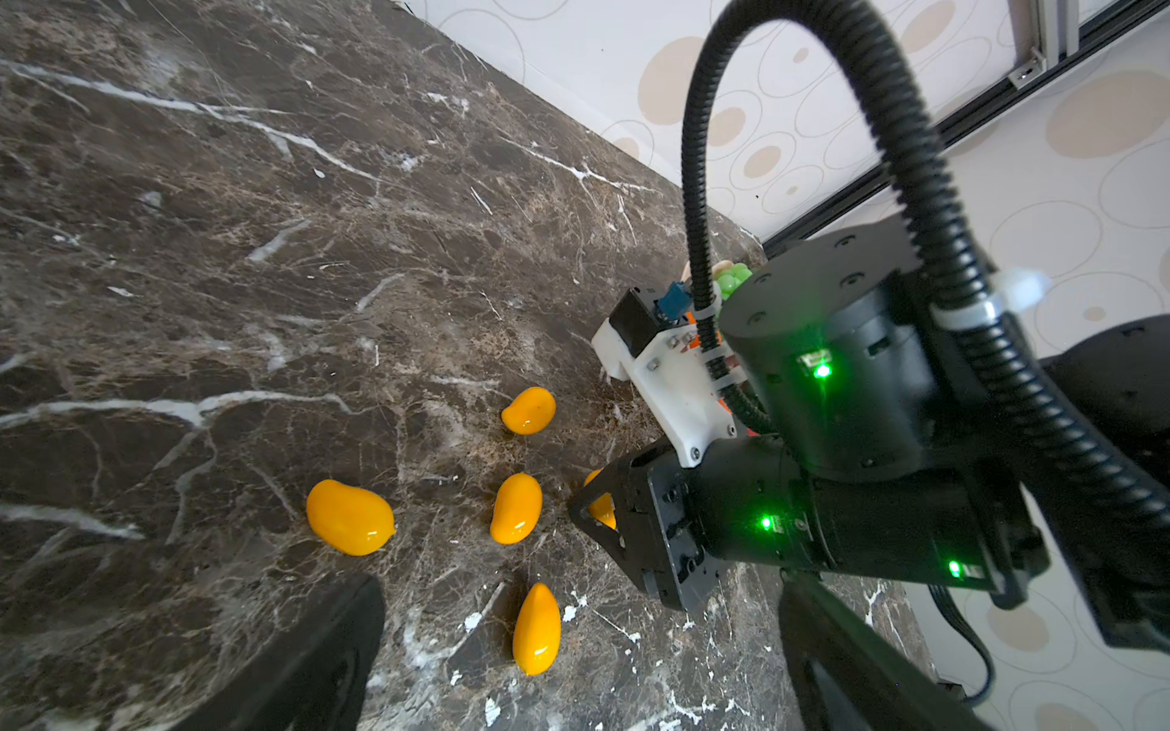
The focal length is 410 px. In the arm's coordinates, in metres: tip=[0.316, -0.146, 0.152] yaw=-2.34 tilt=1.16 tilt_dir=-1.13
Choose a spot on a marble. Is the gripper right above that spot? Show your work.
Marble: at (319, 242)
Going straight down, the gripper lands at: (379, 626)
Offset right in the image ~ -0.081 m
Offset up in the image ~ 0.181 m
Image right, in the arm's axes = (cos(yaw), sin(yaw)) = (cos(-2.34), sin(-2.34)) = (-0.696, -0.718)
Image up, in the arm's axes = (-sin(yaw), cos(yaw)) = (0.718, -0.696)
Move = offset right * image right + offset up * image up = -0.081 * (-0.696, -0.718) + 0.181 * (0.718, -0.696) = (0.186, -0.068) m
Goal = tip + move = (0.316, -0.146) + (0.186, -0.068) = (0.502, -0.214) m
Distance to move = sqrt(0.186**2 + (-0.068)**2) = 0.198 m
Lined up (within 0.02 m)? 0.198 >= 0.02, so no
